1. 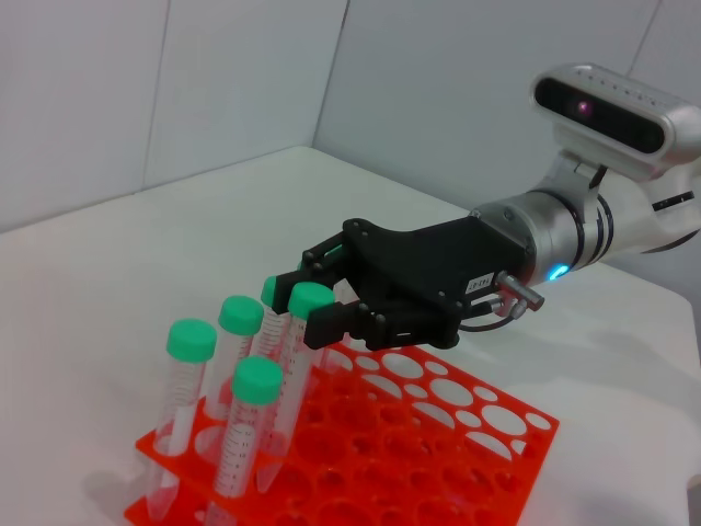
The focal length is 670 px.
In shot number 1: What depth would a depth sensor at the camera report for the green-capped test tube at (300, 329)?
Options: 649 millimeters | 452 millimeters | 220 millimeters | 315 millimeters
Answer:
315 millimeters
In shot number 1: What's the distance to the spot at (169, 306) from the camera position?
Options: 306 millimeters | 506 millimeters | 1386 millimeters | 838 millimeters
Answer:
506 millimeters
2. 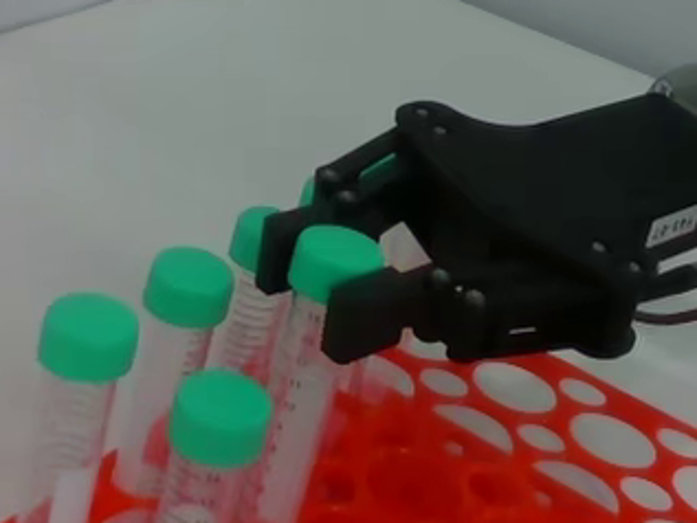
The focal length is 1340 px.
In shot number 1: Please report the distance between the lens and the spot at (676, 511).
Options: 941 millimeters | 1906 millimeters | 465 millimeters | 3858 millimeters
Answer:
465 millimeters
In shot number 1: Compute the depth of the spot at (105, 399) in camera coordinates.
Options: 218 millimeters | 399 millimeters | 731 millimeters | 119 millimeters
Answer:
399 millimeters
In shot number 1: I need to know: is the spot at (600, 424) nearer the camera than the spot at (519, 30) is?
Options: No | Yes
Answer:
Yes
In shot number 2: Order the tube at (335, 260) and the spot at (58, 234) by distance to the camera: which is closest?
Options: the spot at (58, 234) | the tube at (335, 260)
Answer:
the tube at (335, 260)
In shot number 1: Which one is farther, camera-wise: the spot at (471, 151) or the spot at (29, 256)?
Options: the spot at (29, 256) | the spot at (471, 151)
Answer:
the spot at (471, 151)
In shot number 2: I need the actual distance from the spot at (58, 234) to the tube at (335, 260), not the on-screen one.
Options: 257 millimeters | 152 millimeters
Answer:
257 millimeters
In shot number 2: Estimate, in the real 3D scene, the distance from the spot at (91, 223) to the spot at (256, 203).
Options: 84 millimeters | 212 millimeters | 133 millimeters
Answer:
84 millimeters
